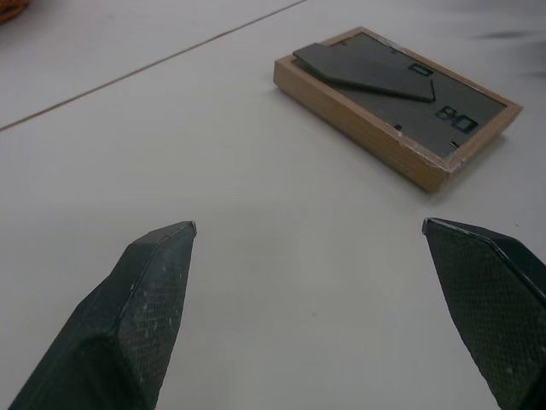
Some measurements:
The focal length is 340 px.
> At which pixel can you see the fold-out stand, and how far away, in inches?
[363, 70], 10.9 inches
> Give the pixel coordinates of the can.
I don't see a can.
